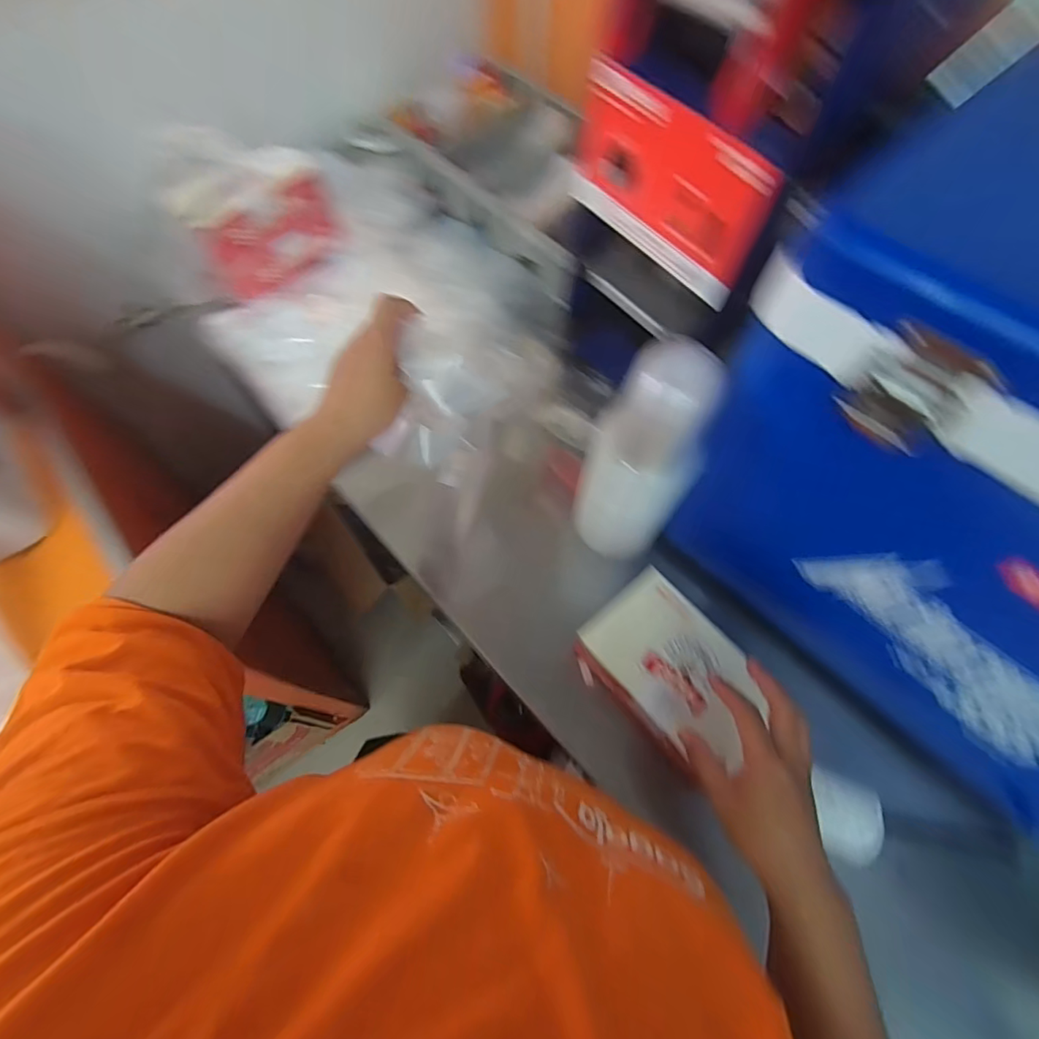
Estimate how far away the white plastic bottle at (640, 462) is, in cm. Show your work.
Edges: (685, 337), (608, 557)
Real span ~ 22.0 cm
Apparent span = sqrt((685 - 608)**2 + (557 - 337)**2) = 233 px
Focal length ~ 500 px
Depth = focal length * real span / apparent span = 500 * 22.0 / 233 = 47.2 cm
